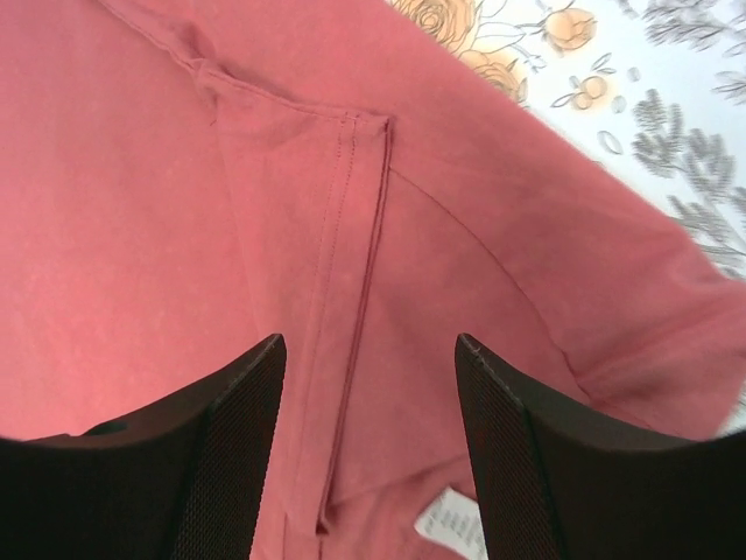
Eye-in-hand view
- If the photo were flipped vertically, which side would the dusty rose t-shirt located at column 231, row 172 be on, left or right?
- left
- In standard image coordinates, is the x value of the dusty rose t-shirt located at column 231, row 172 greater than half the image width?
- no
